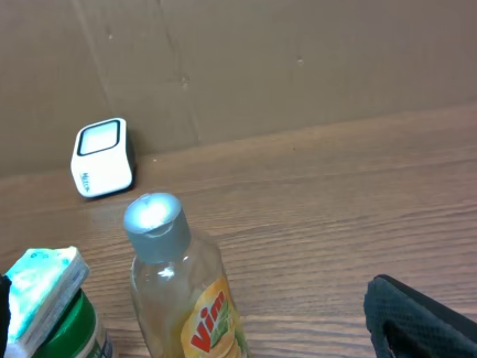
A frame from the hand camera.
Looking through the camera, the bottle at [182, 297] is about 18.6 cm away.
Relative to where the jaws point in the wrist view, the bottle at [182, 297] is 7.1 cm down.
